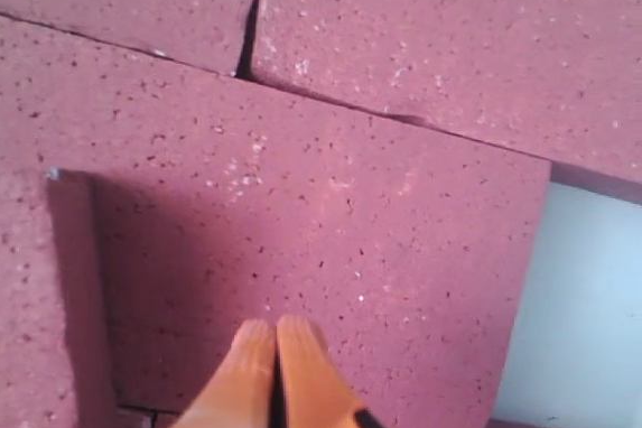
Q1. Before grasping the flat brick at (351, 259), should you move the gripper right?
A1. yes

Q2. How far from the camera would you say the flat brick at (351, 259) is, in cm? Roughly is fine.
A2. 20 cm

